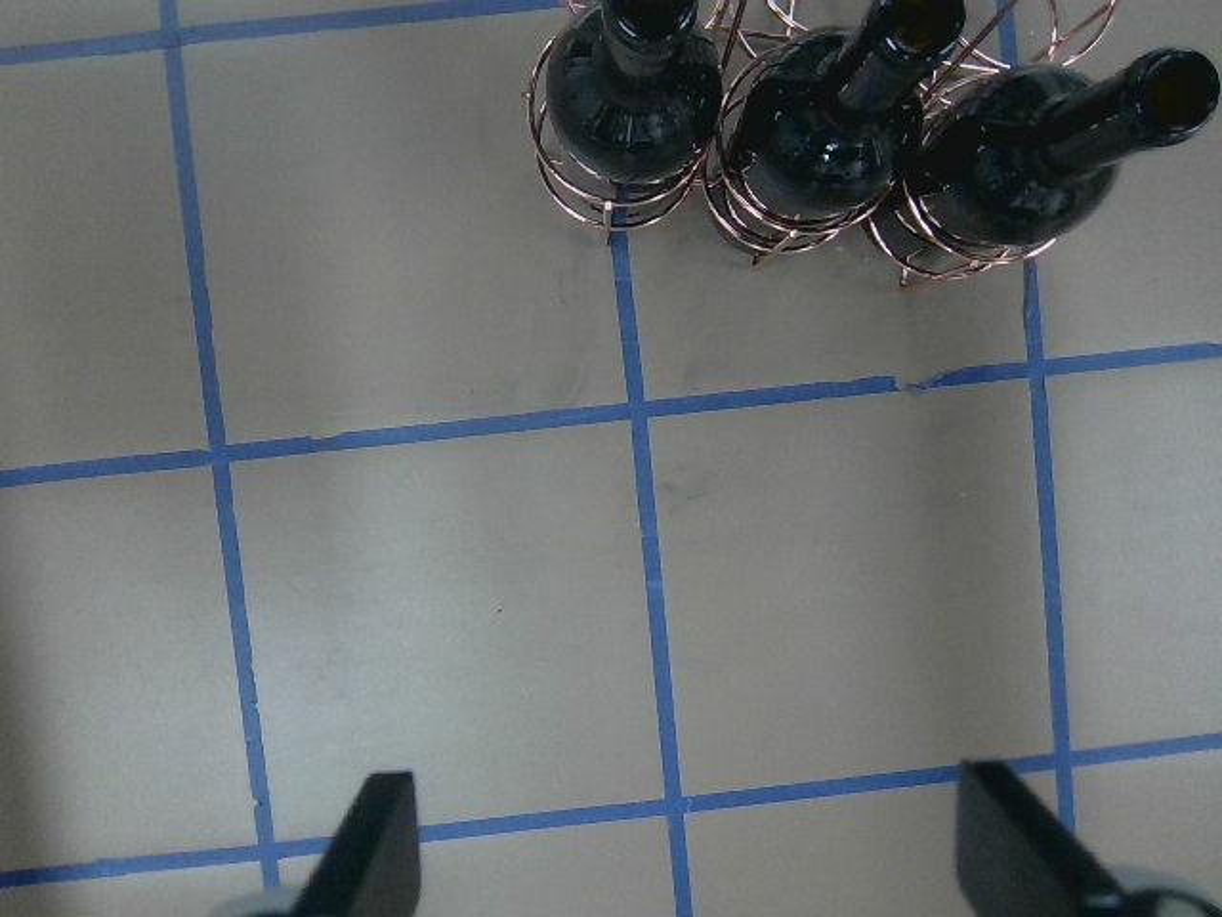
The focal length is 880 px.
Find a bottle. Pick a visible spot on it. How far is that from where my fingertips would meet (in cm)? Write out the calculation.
Where the fingertips would meet: at (681, 784), depth ≈ 16.0 cm
Bottle: at (634, 81), depth ≈ 31.1 cm
Forward = object depth - fingertip depth = 31.1 - 16.0 = 15.1 cm
Right of the fingertips ≈ -0.6 cm
Down from the fingertips ≈ -19.1 cm
Distance = √(forward² + right² + down²) = √(15.1² + (-0.6)² + (-19.1)²) = 24.4 cm
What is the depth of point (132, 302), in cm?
50.3
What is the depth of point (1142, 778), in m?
0.537
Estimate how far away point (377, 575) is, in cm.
51.7
